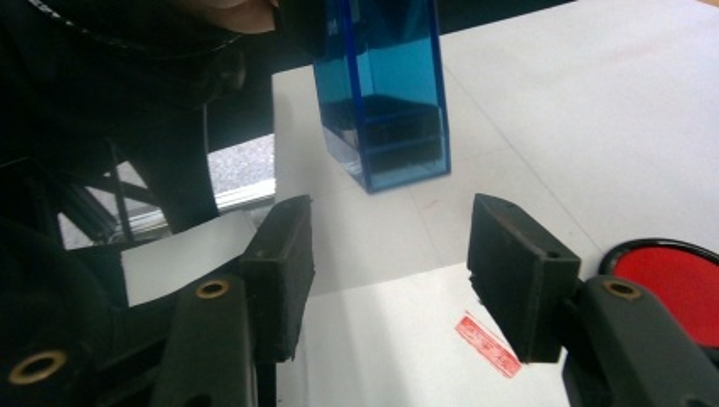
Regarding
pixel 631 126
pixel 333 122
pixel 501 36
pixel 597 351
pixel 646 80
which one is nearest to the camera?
pixel 597 351

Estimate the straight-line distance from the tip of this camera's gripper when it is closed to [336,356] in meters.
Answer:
0.120

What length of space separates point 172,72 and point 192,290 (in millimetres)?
251

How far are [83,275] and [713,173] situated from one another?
0.437m

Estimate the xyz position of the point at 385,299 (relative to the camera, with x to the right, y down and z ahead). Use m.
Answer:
(0.016, 0.058, 0.220)

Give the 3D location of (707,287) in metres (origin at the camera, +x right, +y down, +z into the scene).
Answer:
(0.171, 0.042, 0.180)

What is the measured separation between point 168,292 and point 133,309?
1.02 inches

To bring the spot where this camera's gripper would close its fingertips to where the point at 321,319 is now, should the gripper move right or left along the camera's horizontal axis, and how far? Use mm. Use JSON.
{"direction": "left", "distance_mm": 31}

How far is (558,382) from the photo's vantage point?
0.565ft

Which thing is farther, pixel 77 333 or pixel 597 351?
pixel 77 333

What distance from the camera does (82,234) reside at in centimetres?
127.4

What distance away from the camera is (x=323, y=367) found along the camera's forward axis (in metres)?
0.198

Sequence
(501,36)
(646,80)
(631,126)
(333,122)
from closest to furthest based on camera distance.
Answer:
(333,122)
(631,126)
(646,80)
(501,36)

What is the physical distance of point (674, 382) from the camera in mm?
49

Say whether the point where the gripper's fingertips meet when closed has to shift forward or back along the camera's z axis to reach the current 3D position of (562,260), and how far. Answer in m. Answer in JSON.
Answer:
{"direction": "back", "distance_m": 0.041}

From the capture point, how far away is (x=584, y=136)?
290mm

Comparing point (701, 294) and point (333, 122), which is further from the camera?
point (701, 294)

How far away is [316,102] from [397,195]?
177 millimetres

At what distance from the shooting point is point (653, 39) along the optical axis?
37.2cm

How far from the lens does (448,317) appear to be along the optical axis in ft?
0.672

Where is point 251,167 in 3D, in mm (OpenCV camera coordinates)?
(-428, -143, 1478)

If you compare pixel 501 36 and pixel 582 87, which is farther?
pixel 501 36

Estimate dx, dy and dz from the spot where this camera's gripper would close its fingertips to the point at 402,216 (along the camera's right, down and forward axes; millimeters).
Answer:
(23, 3, 153)

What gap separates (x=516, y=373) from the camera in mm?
179

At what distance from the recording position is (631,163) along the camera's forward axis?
0.857 feet

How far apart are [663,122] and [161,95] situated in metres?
0.389

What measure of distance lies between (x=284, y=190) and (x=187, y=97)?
0.104 metres
